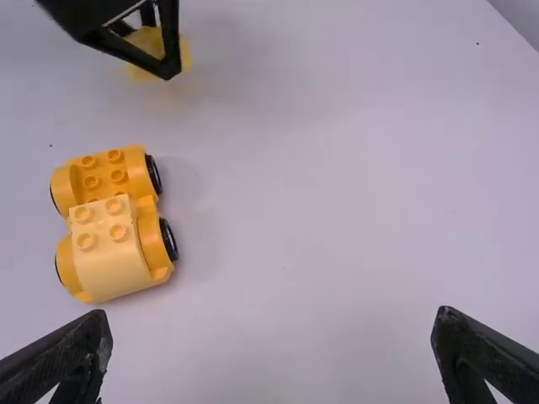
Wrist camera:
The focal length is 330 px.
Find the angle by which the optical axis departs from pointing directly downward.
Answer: approx. 27 deg
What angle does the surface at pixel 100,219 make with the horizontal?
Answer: approx. 1 deg
